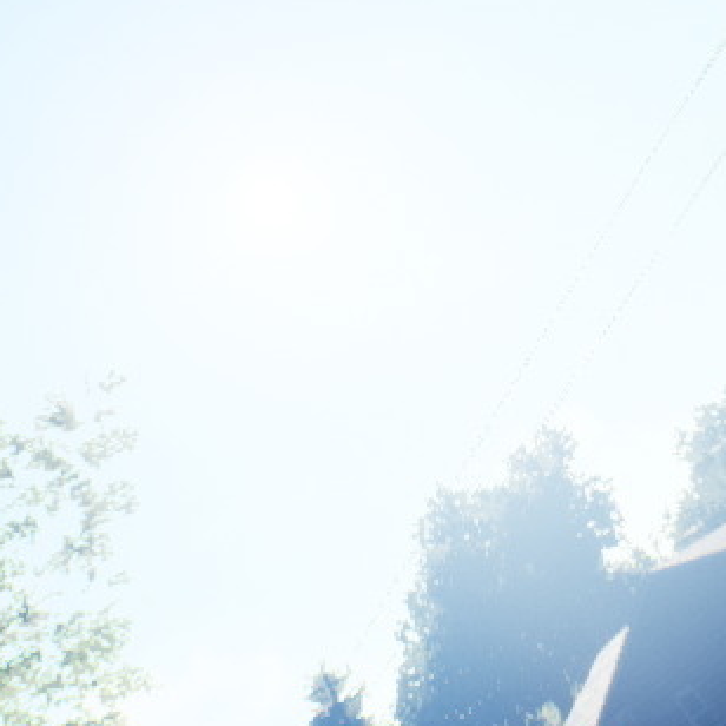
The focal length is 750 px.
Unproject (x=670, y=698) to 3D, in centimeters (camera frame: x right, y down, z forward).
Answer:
(1043, 1101, 2484)

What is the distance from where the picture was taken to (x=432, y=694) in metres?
74.4

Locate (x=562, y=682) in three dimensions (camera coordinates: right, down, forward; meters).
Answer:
(19.88, 30.11, 73.23)

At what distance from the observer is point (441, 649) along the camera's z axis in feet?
256

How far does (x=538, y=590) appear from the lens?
67.3 m

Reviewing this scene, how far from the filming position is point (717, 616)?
892 inches

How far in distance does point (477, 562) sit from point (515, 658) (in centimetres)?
1184

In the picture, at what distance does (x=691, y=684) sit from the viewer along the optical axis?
24.0 m

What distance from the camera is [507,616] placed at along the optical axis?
74712 millimetres

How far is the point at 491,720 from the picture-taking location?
236 feet

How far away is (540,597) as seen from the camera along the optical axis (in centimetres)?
6989

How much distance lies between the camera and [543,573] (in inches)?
2585

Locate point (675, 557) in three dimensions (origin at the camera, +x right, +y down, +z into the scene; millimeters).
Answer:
(10438, 6292, 24091)
